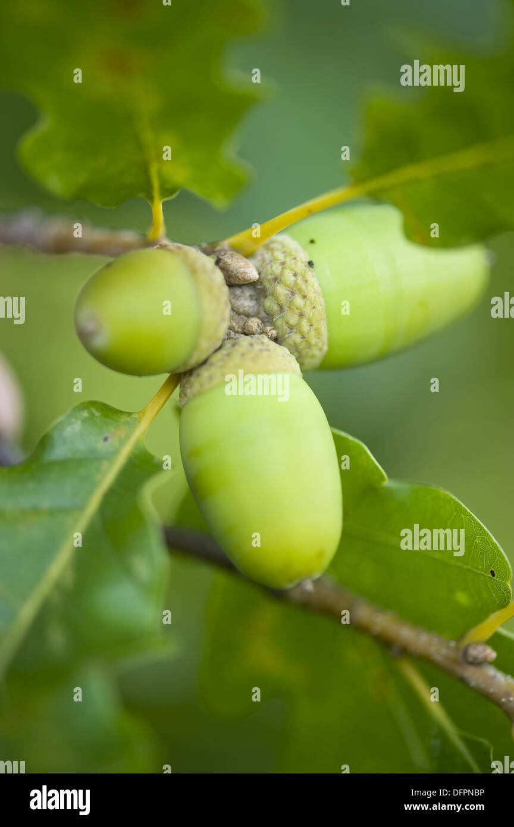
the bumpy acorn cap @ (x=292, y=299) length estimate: 16 mm
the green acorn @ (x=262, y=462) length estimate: 26 mm
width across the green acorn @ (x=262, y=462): 15 mm
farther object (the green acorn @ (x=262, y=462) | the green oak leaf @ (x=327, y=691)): the green oak leaf
